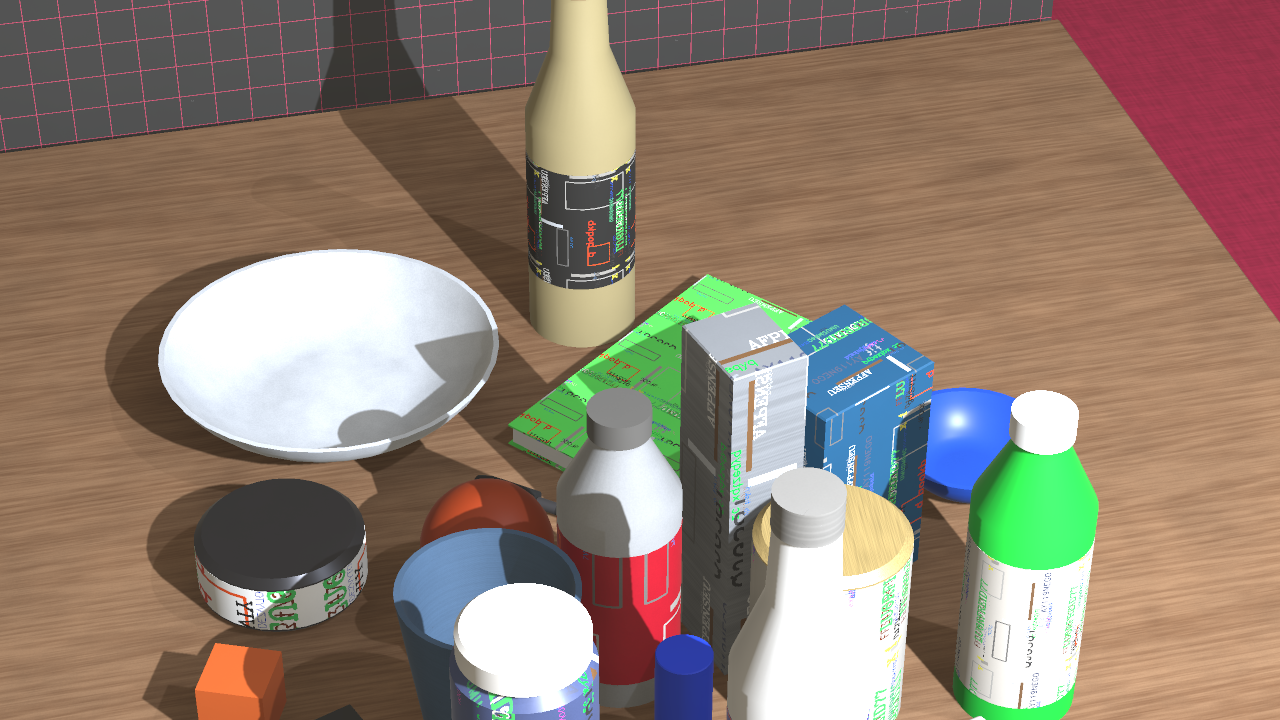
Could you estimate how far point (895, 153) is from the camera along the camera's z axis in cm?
172.8

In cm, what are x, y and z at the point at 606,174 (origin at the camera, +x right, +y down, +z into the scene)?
(-1.8, -10.0, 150.1)

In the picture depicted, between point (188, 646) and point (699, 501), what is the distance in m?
0.266

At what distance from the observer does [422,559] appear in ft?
4.206

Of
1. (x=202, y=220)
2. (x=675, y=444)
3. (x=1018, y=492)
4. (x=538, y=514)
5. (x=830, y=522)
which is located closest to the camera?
(x=830, y=522)

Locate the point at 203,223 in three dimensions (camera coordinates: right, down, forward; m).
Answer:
(-0.261, -0.082, 1.664)

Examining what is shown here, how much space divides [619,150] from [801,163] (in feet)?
0.810

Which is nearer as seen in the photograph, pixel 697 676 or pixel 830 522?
pixel 830 522

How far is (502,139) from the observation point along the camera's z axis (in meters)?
1.740

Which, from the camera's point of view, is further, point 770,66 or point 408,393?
point 770,66

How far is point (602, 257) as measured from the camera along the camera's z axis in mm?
1533

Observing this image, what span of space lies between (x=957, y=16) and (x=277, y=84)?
0.461m

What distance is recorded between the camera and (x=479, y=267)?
1.629 metres

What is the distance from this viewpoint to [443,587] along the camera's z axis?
1.298m

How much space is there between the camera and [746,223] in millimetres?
1666

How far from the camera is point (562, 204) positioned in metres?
1.510

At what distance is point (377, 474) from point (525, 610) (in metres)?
0.321
